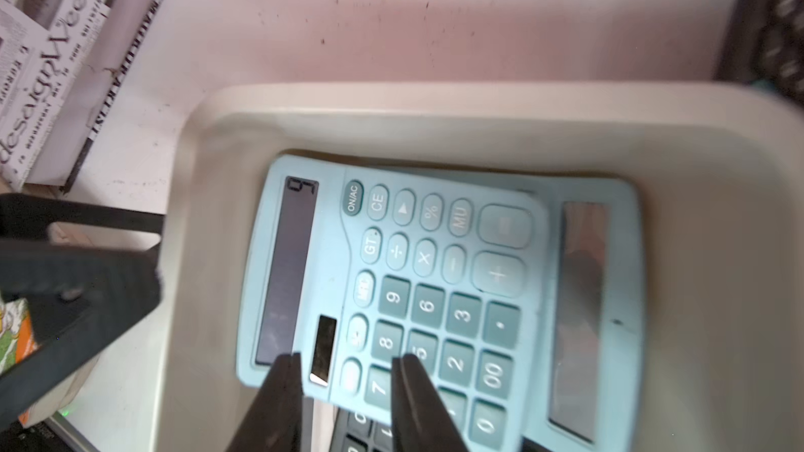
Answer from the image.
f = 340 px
Operator: What is the projected distance from the fingertips to the newspaper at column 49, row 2 along the approach direction (mm)? A rough figure will do.
Robot: 313 millimetres
Operator: What is the projected distance from the fingertips to the light blue calculator at column 482, row 272 along the approach direction (mm)? A rough figure will do.
Robot: 65 millimetres
Operator: Please report the left/right offset of the newspaper from the gripper. (in mm) A rough figure will do.
Robot: left: 305 millimetres
Operator: Find how much the newspaper is above or below the end effector axis, per the wrist camera. (in mm) A rough figure will do.
Robot: up: 85 millimetres
